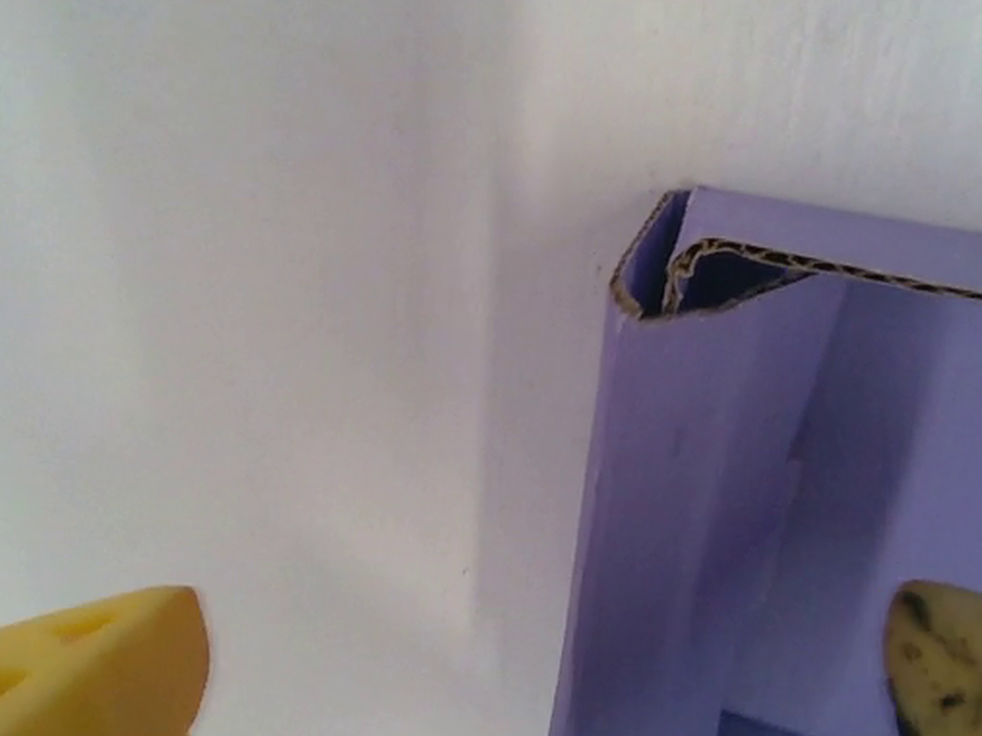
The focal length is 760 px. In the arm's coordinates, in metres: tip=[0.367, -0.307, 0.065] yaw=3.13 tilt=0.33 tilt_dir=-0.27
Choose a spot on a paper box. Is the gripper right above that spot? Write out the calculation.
Paper box: pixel (853, 403)
Spot straight below the gripper: (630, 453)
Gap right in the picture ≈ 0.034 m
Gap up in the picture ≈ 0.015 m
Picture right, in the arm's axes = (cos(yaw), sin(yaw)) = (cos(3.13), sin(3.13)) = (-1.000, 0.012)
Picture up, in the arm's axes = (-sin(yaw), cos(yaw)) = (-0.012, -1.000)
Move = gap right × picture right + gap up × picture up = 0.034 × (-1.000, 0.012) + 0.015 × (-0.012, -1.000) = (-0.034, -0.015) m
Goal = tip + move = (0.367, -0.307) + (-0.034, -0.015) = (0.333, -0.322) m
Distance to move = √((-0.034)² + (-0.015)²) = 0.037 m
Lined up (within 0.02 m)? 0.037 ≥ 0.02, so no
